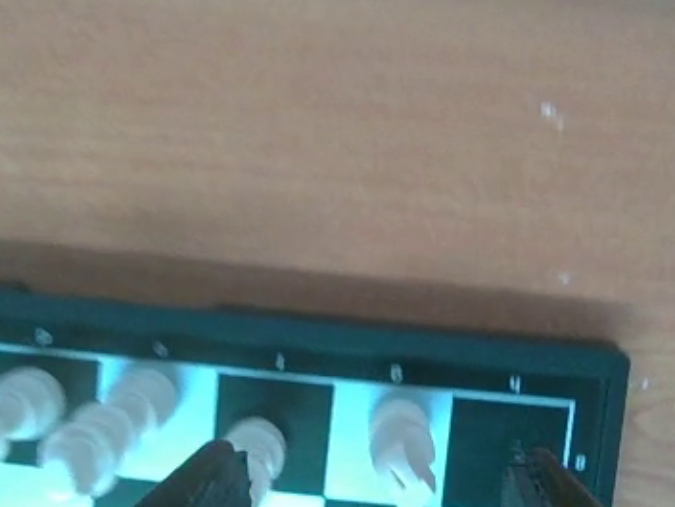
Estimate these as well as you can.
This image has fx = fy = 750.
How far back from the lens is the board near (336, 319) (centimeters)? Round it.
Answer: It's about 22cm away.
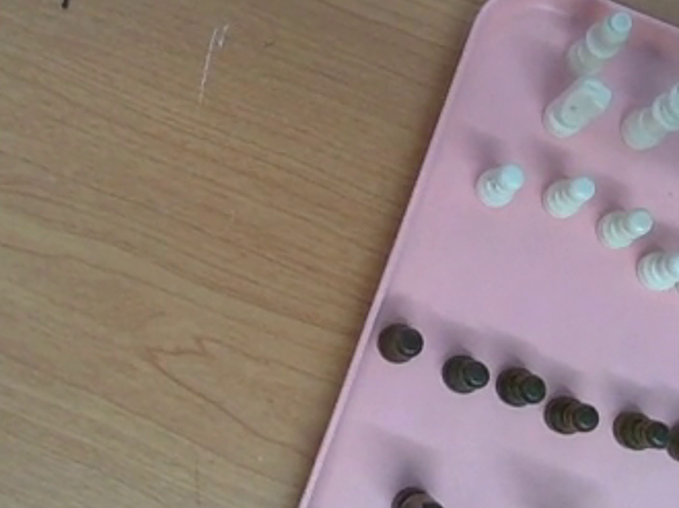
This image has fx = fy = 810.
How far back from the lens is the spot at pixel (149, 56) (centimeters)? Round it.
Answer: It's about 34cm away.
